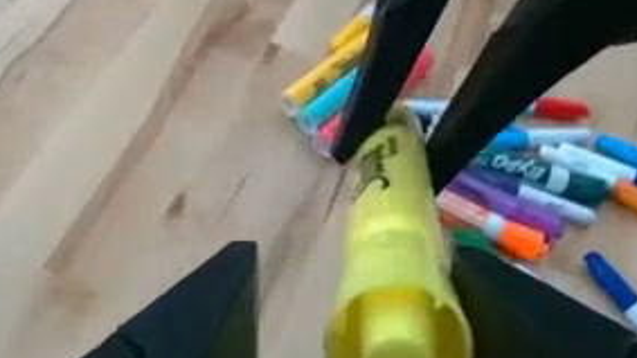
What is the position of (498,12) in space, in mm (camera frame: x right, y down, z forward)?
(141, -131, 575)

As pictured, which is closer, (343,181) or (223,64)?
(343,181)

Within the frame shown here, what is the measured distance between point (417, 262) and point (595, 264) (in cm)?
37.2

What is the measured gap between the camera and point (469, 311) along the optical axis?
0.314ft

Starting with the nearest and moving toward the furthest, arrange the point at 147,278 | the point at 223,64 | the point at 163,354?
the point at 163,354, the point at 147,278, the point at 223,64

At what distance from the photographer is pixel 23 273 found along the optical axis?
38.7cm

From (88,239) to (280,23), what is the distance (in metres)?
0.218

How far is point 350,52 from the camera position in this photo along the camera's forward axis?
500 millimetres

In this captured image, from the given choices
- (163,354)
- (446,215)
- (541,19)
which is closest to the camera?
(163,354)

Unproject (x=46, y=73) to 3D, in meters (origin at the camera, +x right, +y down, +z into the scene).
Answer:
(-0.180, -0.070, 0.470)

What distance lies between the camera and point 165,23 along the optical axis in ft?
1.684

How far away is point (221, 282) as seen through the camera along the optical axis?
0.090m

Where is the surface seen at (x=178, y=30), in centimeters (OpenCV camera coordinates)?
(-10.0, -10.6, 51.2)

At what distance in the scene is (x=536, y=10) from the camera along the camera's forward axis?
17.3cm

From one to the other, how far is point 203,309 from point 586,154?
44.6cm

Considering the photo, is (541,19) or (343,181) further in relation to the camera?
(343,181)

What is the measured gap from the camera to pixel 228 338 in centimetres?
8.4

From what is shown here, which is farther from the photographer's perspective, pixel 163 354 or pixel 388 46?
pixel 388 46

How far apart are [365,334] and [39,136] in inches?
15.52

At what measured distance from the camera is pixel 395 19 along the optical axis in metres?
0.164

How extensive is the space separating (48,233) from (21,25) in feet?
0.564

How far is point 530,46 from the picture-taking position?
16.6 centimetres

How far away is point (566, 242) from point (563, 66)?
0.309 m
